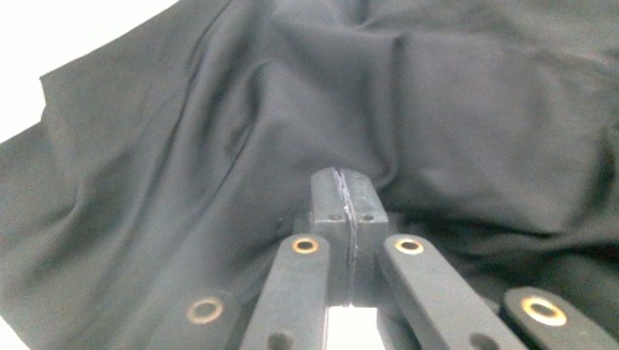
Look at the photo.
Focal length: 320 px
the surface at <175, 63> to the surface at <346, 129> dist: 10.7 centimeters.
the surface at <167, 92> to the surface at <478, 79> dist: 17.3 centimeters.
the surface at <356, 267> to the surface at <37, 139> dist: 18.3 centimeters.
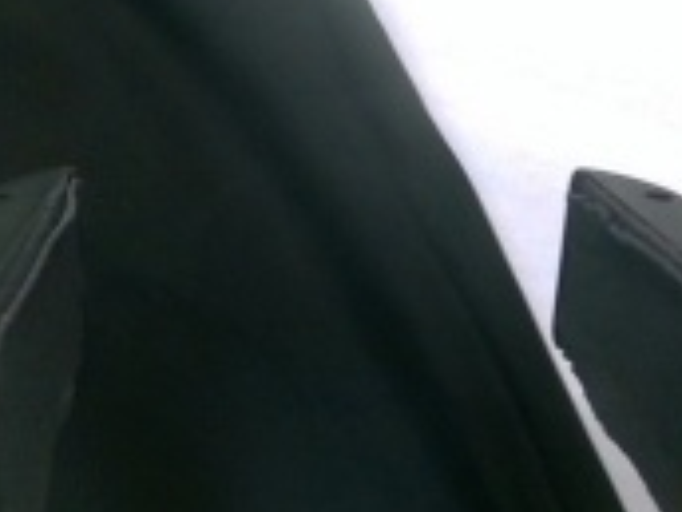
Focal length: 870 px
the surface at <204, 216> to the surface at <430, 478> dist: 6.2 centimeters.
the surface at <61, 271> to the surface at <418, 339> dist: 7.2 centimeters.
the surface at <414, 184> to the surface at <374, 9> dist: 4.5 centimeters.
